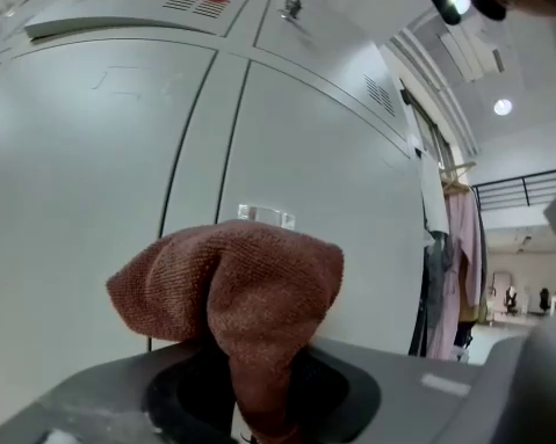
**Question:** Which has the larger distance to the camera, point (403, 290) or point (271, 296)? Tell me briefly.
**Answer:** It would be point (403, 290).

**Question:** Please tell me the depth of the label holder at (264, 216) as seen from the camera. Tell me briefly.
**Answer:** I'd say 0.114 m.

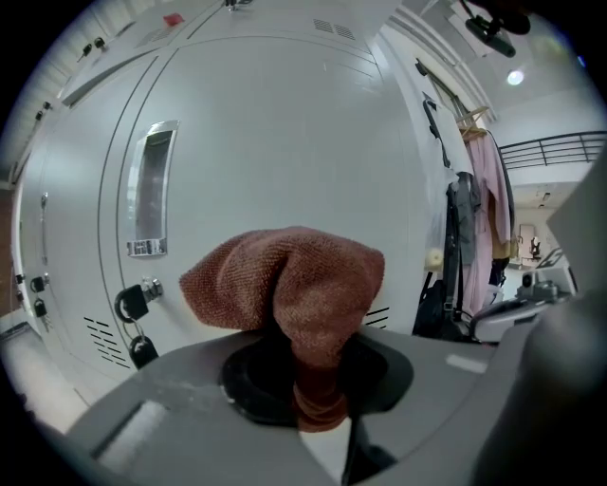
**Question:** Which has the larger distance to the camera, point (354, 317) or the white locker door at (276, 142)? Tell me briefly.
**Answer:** It would be the white locker door at (276, 142).

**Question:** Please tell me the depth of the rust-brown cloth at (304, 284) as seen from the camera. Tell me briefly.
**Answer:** I'd say 0.061 m.

